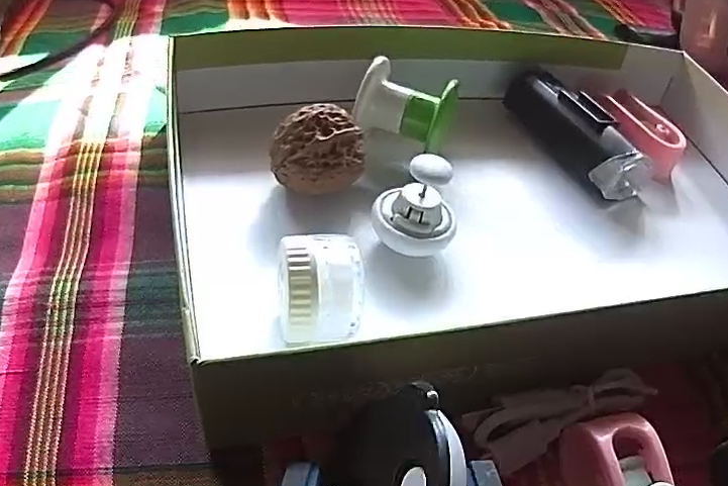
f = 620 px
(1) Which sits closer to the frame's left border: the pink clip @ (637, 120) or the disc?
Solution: The disc.
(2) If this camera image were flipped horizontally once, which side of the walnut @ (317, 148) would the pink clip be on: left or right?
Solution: Left.
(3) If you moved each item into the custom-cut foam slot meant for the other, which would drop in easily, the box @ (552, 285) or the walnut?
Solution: The walnut.
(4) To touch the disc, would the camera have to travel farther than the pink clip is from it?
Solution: No.
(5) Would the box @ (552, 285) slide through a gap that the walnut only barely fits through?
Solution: No.
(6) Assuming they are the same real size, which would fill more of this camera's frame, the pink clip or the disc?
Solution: The disc.
